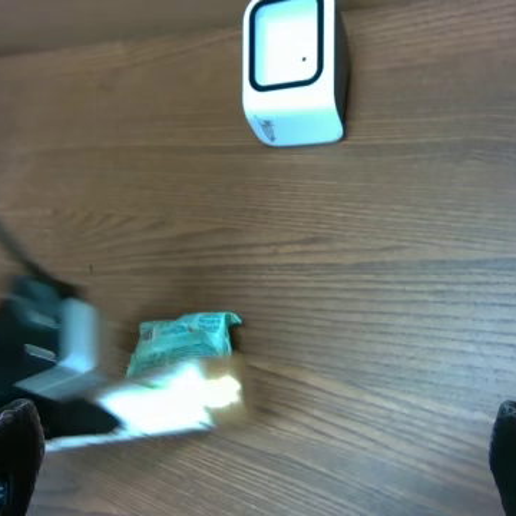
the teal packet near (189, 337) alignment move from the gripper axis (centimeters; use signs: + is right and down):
[-6.9, 17.0]
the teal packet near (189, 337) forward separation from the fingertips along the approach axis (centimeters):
27.9
